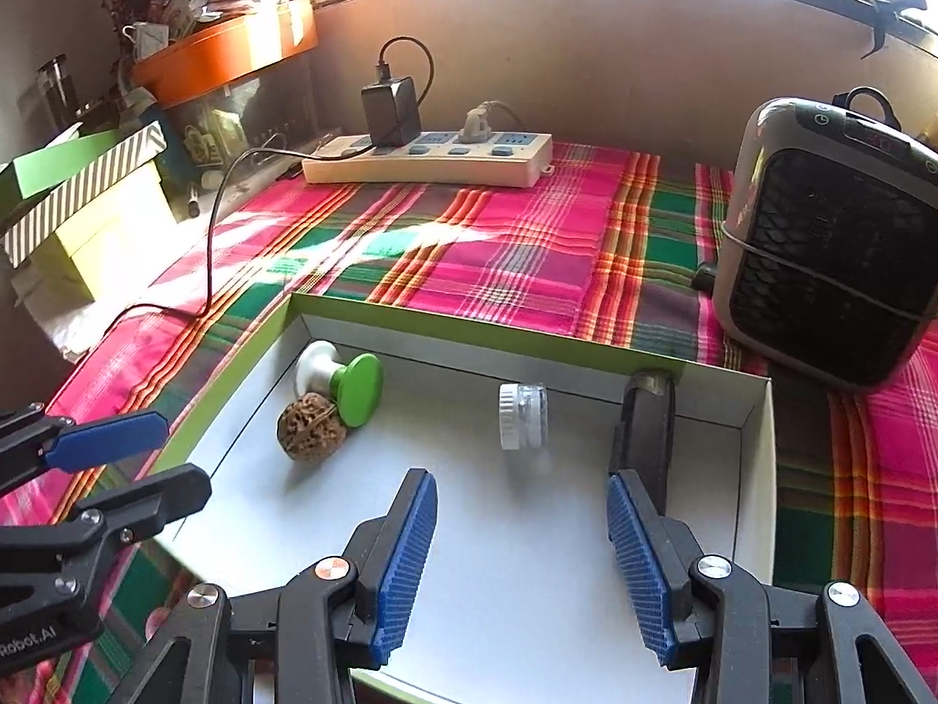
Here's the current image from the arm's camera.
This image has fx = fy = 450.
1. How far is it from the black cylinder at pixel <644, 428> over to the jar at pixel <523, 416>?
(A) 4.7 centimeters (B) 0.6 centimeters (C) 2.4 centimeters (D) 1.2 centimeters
(A)
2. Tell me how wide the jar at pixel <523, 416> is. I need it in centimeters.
1.9 centimeters
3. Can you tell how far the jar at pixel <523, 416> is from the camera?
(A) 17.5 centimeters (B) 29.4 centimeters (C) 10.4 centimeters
(A)
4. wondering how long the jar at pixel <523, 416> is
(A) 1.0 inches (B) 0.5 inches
(A)
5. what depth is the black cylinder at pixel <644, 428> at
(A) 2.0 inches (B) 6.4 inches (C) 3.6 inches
(B)
